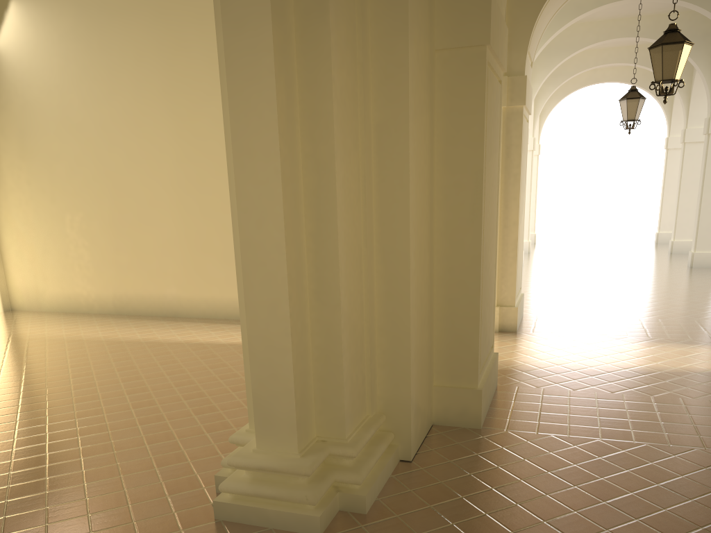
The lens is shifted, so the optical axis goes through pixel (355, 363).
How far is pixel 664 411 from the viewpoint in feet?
21.4

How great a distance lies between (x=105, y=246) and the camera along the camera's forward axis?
496 inches

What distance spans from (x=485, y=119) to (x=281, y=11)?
91.8 inches

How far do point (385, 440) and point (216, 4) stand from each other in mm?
3547

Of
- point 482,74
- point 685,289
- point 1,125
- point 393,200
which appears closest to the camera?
point 393,200

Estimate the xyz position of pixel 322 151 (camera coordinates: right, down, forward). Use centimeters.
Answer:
(-23, -148, 424)

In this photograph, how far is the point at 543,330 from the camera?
10.3 meters

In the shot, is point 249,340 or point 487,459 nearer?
point 249,340

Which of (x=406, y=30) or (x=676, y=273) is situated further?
(x=676, y=273)

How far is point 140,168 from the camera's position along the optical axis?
11851 millimetres

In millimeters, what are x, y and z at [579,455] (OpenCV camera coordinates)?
(2041, 840, 5542)

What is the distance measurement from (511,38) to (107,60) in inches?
293

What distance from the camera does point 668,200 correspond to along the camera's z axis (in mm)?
23666

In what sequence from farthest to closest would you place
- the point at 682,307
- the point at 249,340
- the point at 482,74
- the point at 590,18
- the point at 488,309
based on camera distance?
the point at 590,18 → the point at 682,307 → the point at 488,309 → the point at 482,74 → the point at 249,340

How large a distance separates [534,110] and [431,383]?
59.3ft

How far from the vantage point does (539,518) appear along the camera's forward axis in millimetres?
4523

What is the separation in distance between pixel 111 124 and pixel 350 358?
31.5 feet

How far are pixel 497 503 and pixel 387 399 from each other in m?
1.32

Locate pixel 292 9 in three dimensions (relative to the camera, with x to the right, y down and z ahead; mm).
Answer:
(-417, -2349, 4031)

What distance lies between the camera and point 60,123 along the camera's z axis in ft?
39.9

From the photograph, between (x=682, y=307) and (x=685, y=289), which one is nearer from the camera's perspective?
(x=682, y=307)

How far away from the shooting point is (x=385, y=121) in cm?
479

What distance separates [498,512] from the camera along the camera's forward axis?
462 centimetres
